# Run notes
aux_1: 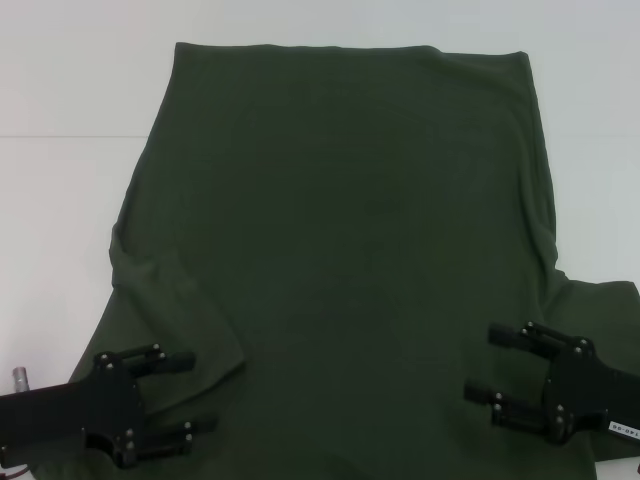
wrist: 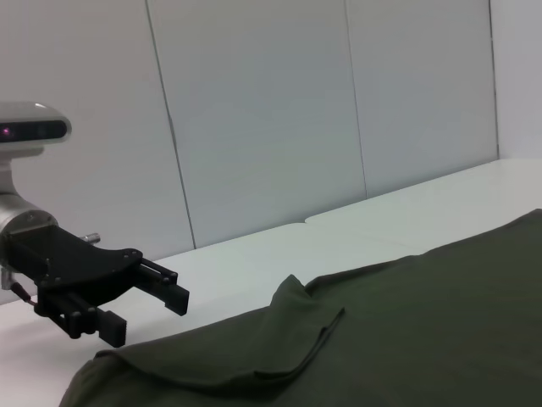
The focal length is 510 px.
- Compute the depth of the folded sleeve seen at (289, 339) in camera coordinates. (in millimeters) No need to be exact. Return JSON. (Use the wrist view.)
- {"result_mm": 476}
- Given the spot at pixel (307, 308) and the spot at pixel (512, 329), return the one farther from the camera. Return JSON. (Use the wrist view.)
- {"result": "spot at pixel (307, 308)"}
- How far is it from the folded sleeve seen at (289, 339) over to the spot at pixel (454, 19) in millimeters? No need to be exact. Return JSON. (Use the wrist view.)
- {"result_mm": 913}
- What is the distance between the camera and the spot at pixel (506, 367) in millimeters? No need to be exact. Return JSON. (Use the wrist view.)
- {"result_mm": 385}
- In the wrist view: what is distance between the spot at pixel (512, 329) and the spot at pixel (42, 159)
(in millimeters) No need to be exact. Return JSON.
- {"result_mm": 659}
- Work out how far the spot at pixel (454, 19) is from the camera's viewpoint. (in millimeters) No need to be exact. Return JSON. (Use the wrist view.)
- {"result_mm": 1121}
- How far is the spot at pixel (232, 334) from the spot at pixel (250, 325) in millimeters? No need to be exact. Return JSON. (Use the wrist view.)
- {"result_mm": 22}
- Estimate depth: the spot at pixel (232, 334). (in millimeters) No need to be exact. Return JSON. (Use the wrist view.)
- {"result_mm": 506}
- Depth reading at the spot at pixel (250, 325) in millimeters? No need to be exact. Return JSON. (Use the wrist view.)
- {"result_mm": 519}
